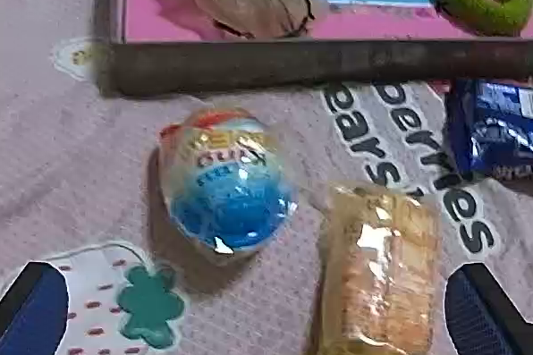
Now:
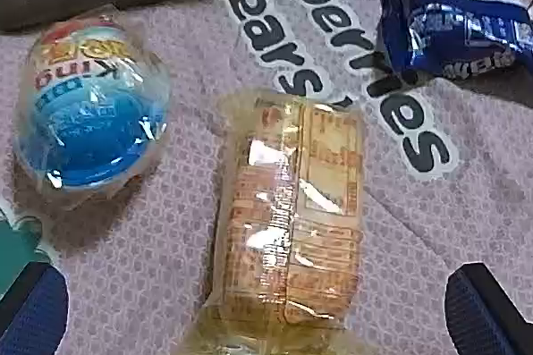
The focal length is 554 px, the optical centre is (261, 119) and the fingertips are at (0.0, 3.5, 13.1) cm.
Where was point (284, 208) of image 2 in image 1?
[384, 276]
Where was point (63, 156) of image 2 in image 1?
[221, 225]
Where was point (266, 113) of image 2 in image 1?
[370, 201]
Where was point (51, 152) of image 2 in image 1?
[211, 221]
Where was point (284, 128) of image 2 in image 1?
[382, 214]
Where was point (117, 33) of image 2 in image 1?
[260, 127]
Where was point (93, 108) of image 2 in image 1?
[248, 189]
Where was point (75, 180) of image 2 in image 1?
[231, 244]
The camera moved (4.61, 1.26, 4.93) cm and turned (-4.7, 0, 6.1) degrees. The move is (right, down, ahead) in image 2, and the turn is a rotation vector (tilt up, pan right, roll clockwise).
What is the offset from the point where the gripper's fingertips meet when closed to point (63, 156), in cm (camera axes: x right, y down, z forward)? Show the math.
Same point in image 1: (221, 225)
Lens distortion: small
With the camera's turn undone = (221, 225) rotated by (4.7, 0, -6.1) degrees = (230, 182)
Parallax in x = 230 - 63 = 167 px
Pixels from centre = 230 - 261 = -31 px
Depth = (focal length * move right - pixels from centre * move ahead) / parallax = (554 * 4.61 - (-31) * 4.93) / 167 = (2553.94 - (-152.83)) / 167 = 2706.77 / 167 = 16.2 cm
Right of the camera ~ -6.1 cm
Down from the camera ~ 1.1 cm
Offset = (right, down, depth) - fingertips = (-6.1, 1.1, 16.2) - (0.0, 3.5, 13.1) = (-6.1, -2.4, 3.1) cm
Between the fingers? no
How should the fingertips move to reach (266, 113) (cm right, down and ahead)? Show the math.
Same point in image 1: (370, 201)
Lens distortion: small
With the camera's turn undone = (370, 201) rotated by (4.7, 0, -6.1) degrees = (375, 143)
Parallax in x = 375 - 266 = 109 px
Pixels from centre = 375 - 261 = 114 px
Depth = (focal length * move right - pixels from centre * move ahead) / parallax = (554 * 4.61 - 114 * 4.93) / 109 = (2553.94 - 562.02) / 109 = 1991.92 / 109 = 18.3 cm
Right of the camera = (x - centre x) * depth / focal length = (266 - 261) * 18.3 / 554 = 0.2 cm
Down from the camera = (y - centre y) * depth / focal length = (113 - 119) * 18.3 / 554 = -0.2 cm
Offset = (right, down, depth) - fingertips = (0.2, -0.2, 18.3) - (0.0, 3.5, 13.1) = (0.2, -3.7, 5.2) cm
Between the fingers? no
